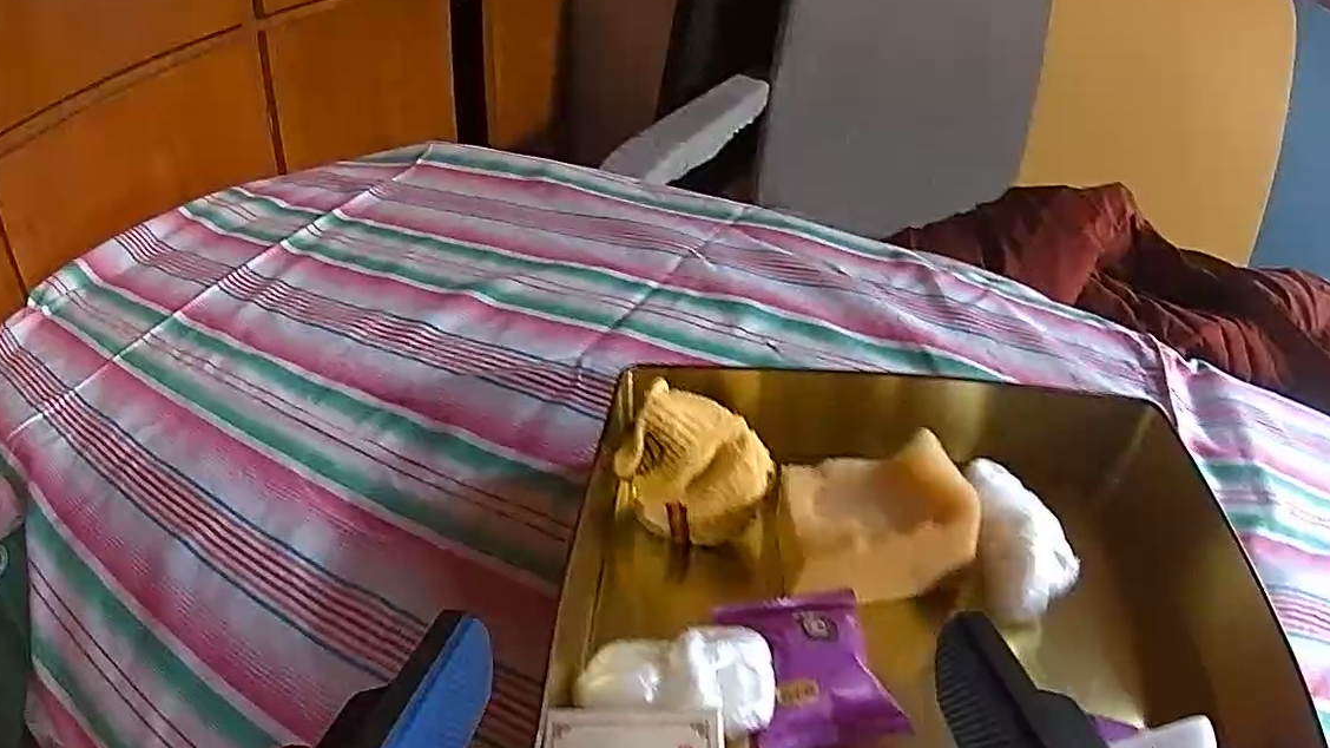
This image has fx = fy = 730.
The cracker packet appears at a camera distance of 22.8 centimetres.
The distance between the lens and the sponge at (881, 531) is 27.0 centimetres.
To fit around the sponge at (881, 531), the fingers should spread 8.0 centimetres.
